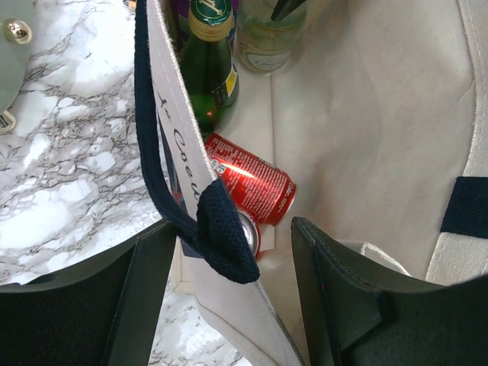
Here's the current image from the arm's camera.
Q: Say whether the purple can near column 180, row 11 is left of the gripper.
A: yep
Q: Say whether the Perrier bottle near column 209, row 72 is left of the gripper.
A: yep
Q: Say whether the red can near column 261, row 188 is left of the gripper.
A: nope
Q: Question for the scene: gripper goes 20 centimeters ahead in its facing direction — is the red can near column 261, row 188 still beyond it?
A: nope
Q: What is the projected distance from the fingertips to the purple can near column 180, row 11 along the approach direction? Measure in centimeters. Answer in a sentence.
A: For the fingertips to be even with the purple can near column 180, row 11, the arm must advance 20.0 centimeters.
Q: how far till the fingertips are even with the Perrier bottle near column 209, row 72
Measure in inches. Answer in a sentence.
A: The Perrier bottle near column 209, row 72 lies ahead of the gripper tips, along the gripper axis, by 5.5 inches.
